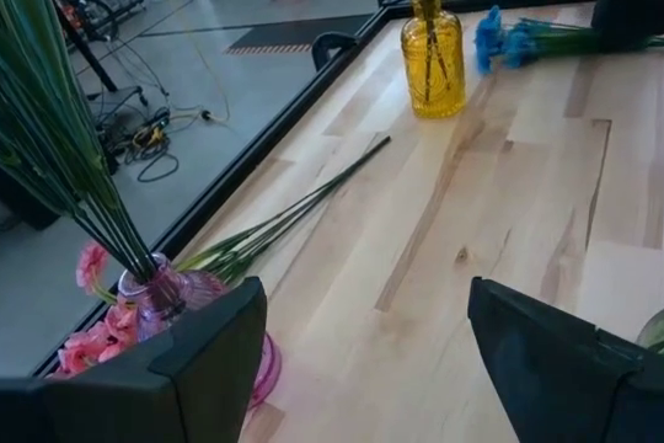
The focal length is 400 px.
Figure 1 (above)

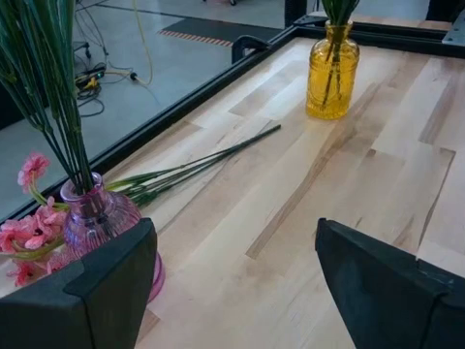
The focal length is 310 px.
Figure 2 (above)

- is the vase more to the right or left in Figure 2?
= right
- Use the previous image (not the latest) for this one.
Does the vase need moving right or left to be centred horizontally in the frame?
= left
